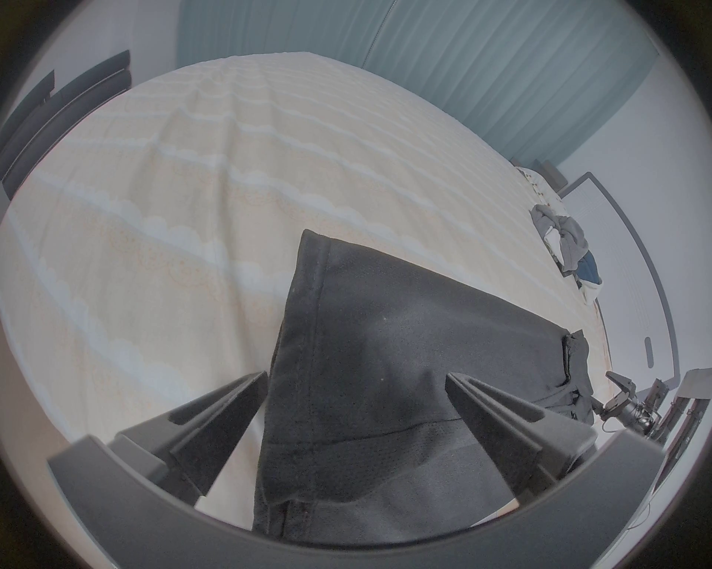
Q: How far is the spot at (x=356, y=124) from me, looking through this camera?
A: 23.7 centimeters.
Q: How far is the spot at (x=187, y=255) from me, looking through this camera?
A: 9.0 centimeters.
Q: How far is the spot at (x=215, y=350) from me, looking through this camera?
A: 7.9 centimeters.
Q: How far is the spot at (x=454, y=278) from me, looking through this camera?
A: 17.0 centimeters.
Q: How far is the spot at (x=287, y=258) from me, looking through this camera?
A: 11.4 centimeters.
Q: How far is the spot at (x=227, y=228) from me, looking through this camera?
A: 10.6 centimeters.
